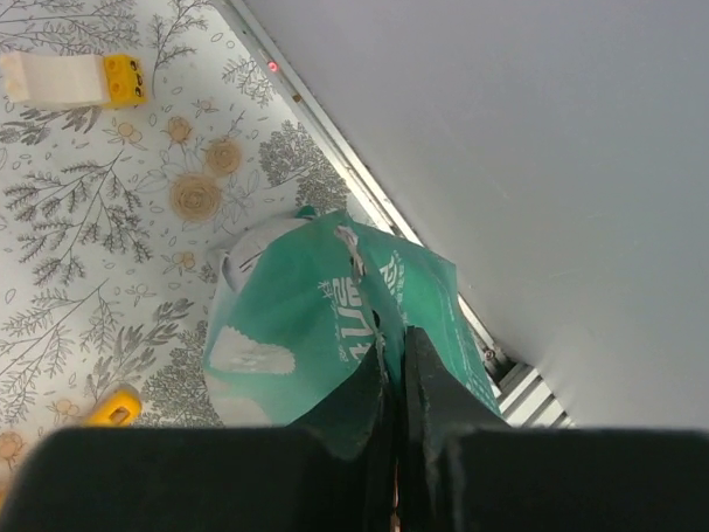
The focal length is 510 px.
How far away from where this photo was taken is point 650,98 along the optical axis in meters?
0.20

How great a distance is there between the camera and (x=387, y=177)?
1.580 feet

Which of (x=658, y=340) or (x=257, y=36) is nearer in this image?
(x=658, y=340)

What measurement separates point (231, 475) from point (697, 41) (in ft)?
0.70

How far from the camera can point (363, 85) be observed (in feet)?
1.29

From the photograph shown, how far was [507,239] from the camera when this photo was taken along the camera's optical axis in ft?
1.26

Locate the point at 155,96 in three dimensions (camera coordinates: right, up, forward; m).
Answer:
(-0.157, 0.135, 0.422)

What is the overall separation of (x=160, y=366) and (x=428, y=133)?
11.30 inches

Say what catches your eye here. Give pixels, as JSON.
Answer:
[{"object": "pouch", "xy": [290, 315]}]

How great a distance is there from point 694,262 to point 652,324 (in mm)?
80

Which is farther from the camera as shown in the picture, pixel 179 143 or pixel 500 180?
pixel 179 143

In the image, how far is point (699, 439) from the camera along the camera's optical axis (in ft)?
0.10

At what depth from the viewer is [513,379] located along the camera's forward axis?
54.6cm

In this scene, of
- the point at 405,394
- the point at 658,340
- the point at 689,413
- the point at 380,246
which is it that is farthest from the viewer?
the point at 689,413

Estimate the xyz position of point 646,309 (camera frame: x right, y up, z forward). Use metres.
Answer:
(0.185, -0.027, 0.302)

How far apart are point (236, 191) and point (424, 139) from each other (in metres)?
0.17

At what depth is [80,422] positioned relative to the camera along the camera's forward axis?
0.42 meters

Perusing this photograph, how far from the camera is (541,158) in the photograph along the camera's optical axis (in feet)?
0.94
